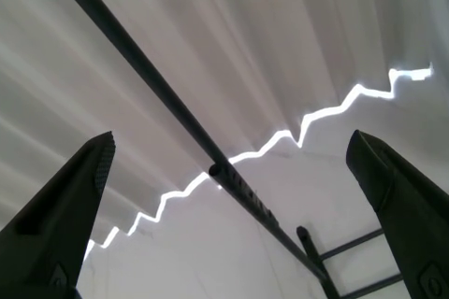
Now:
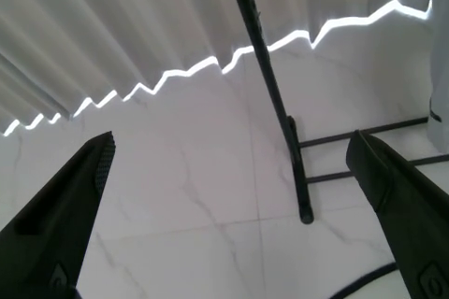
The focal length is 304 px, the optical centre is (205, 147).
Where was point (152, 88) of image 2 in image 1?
[153, 215]
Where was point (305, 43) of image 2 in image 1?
[290, 142]
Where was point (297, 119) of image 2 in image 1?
[309, 226]
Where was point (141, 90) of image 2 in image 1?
[143, 219]
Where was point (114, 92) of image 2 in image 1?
[116, 229]
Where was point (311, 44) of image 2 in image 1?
[296, 142]
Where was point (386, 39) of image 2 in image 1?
[365, 123]
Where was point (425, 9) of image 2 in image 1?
[388, 90]
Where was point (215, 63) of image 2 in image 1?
[208, 178]
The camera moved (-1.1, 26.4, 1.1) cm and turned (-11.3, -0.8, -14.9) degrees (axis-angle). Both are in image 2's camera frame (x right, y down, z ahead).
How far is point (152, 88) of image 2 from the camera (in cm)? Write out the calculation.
In image 1: (153, 215)
Lens distortion: small
Without the rotation = (153, 215) rotated by (11.3, 0.8, 14.9) degrees = (151, 140)
Shift in y = 140 - 88 = 52 px
Pixels from centre = 140 - 147 = -7 px
Depth = (focal length * move down - pixels from centre * move ahead) / shift = (304 * 26.4 - (-7) * 1.1) / 52 = (8025.6 - (-7.7)) / 52 = 8033.3 / 52 = 154.5 cm
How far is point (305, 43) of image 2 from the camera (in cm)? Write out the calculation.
In image 1: (290, 142)
Lens distortion: small
Without the rotation = (290, 142) rotated by (11.3, 0.8, 14.9) degrees = (302, 105)
Shift in y = 105 - 43 = 62 px
Pixels from centre = 105 - 147 = -42 px
Depth = (focal length * move down - pixels from centre * move ahead) / shift = (304 * 26.4 - (-42) * 1.1) / 62 = (8025.6 - (-46.2)) / 62 = 8071.8 / 62 = 130.2 cm
